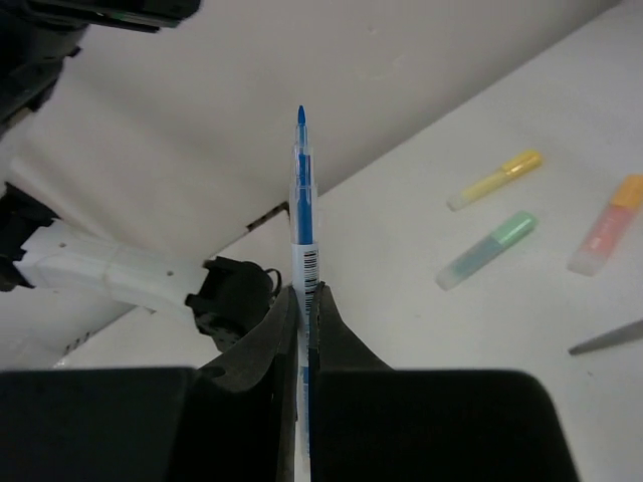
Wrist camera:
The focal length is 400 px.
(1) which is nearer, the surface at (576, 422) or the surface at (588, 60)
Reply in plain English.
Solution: Pretty sure it's the surface at (576, 422).
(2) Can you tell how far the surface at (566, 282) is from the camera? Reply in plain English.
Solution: Depth: 36.5 cm.
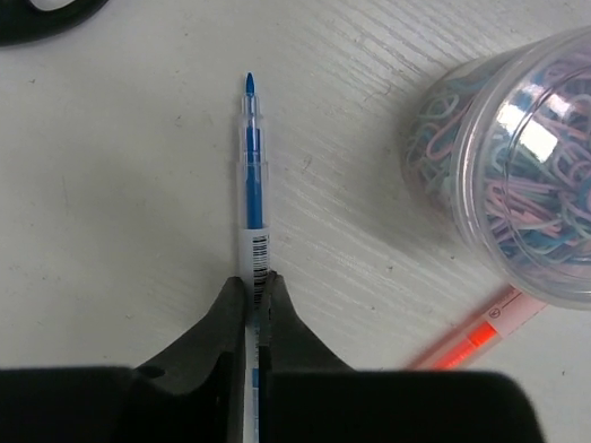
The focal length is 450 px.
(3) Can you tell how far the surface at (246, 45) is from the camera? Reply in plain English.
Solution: Depth: 13.3 cm.
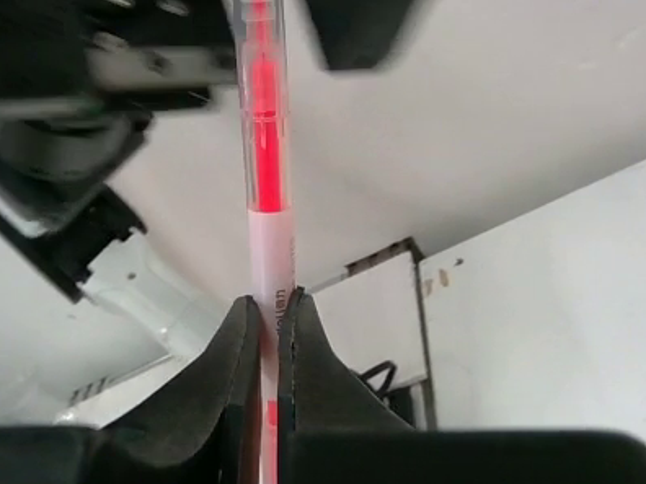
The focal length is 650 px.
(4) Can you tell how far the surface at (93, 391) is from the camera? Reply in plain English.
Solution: Depth: 96.0 cm.
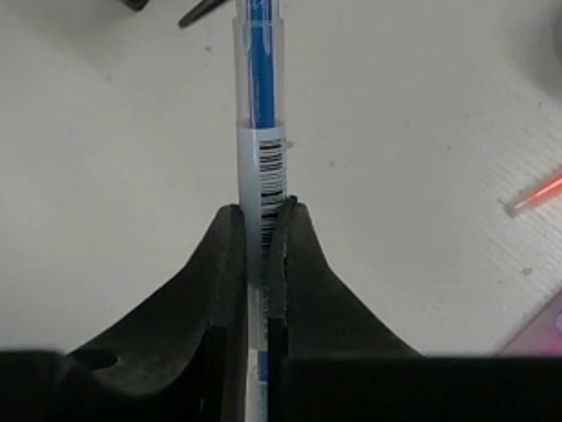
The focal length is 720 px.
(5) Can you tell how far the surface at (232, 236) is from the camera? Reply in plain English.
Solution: Depth: 12.3 cm.
